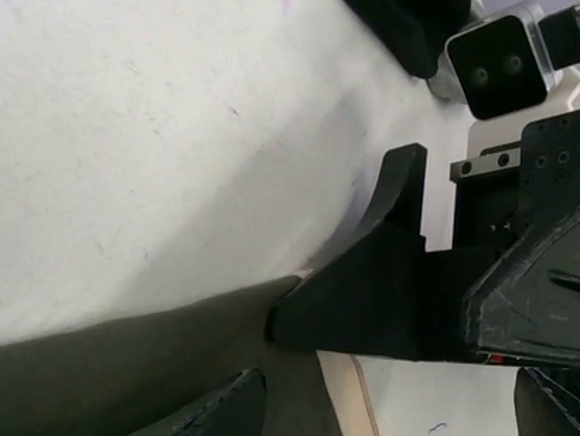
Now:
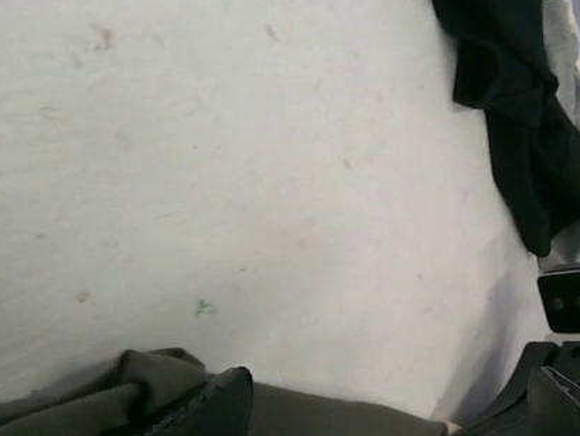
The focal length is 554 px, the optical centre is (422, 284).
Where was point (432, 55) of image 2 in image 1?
out of view
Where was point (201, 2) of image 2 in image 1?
out of view
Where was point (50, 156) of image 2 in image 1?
out of view
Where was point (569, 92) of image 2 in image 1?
out of view
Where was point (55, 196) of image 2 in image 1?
out of view
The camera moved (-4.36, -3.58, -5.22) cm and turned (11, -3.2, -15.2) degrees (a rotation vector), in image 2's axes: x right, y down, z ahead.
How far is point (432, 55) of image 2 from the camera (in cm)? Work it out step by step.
In image 1: out of view, so can't triangulate
Estimated depth ≈ 27.6 cm
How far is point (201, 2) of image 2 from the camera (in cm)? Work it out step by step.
In image 1: out of view, so can't triangulate
Estimated depth ≈ 14.6 cm
